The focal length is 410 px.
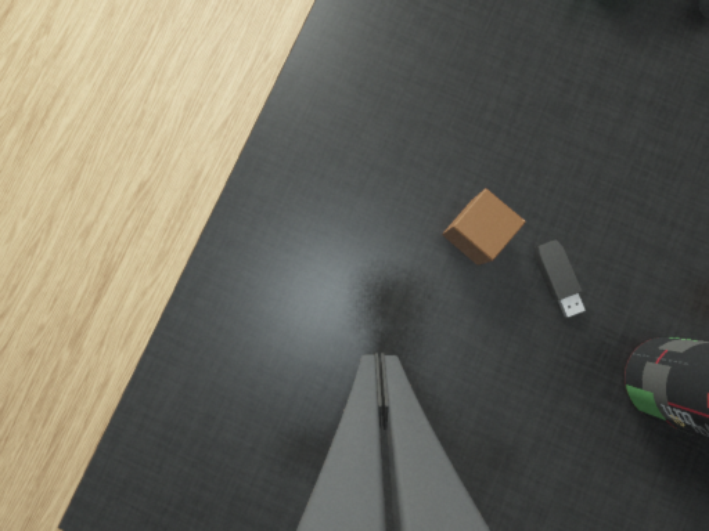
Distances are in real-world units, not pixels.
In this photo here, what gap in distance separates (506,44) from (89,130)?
957 mm

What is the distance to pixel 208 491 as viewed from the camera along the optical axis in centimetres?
25.2

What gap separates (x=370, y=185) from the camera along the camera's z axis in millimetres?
270

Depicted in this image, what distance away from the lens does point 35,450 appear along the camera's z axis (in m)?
0.85

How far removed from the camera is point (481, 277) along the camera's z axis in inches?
10.42

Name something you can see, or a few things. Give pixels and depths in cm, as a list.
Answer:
- plug [560,277]: 25.5 cm
- cube [483,227]: 23.6 cm

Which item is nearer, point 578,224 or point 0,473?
point 578,224

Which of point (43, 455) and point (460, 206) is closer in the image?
point (460, 206)

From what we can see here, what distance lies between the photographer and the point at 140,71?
925mm

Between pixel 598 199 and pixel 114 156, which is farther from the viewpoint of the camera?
pixel 114 156

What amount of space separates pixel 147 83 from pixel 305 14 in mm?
395

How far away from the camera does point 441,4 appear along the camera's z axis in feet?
0.92

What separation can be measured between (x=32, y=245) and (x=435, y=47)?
98.3 cm

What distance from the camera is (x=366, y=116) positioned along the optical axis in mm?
274

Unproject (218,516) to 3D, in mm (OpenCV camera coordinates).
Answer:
(-84, 155, 251)

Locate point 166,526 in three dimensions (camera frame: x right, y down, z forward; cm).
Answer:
(-11.6, 16.1, 25.1)

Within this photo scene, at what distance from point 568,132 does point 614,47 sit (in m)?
0.07

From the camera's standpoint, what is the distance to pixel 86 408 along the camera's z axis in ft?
2.82
